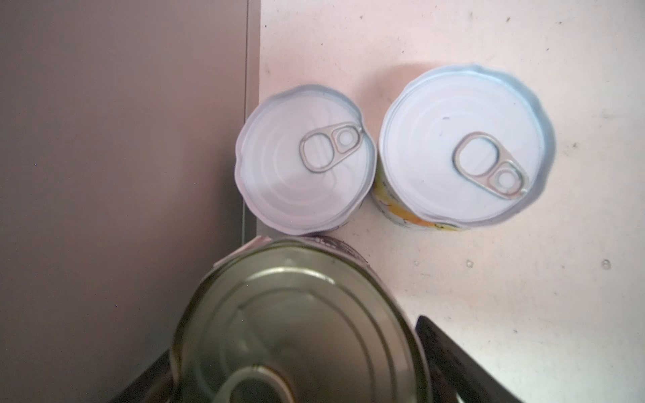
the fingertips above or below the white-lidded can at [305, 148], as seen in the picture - below
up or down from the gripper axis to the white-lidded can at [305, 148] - up
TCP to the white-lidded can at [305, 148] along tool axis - 56 millimeters
